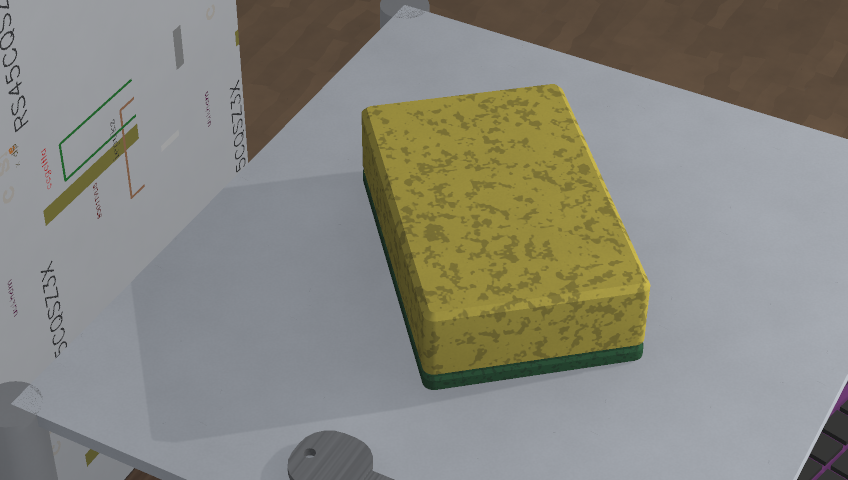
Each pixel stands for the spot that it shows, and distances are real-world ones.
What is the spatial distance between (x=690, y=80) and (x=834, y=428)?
1509 mm

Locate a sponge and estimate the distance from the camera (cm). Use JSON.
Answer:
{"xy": [501, 237], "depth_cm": 59.5}

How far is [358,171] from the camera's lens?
2.210ft

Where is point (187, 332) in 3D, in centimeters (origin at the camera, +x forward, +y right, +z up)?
(60.9, -7.8, -3.1)

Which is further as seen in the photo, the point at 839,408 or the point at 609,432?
the point at 839,408

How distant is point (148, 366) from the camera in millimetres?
596

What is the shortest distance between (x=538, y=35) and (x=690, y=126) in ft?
5.944

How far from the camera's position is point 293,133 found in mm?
691

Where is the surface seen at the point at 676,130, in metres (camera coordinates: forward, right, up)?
(0.693, 0.095, 0.041)

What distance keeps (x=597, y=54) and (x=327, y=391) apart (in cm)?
191.1

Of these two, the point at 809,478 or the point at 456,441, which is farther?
the point at 809,478

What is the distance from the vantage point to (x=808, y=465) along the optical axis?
923 millimetres

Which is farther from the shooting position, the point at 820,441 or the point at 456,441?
the point at 820,441

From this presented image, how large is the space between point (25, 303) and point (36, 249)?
0.104 ft

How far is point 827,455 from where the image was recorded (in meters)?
0.928

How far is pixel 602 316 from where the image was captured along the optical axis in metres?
0.581

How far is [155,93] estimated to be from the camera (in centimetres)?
107.5

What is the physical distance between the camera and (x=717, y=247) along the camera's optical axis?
0.642 meters
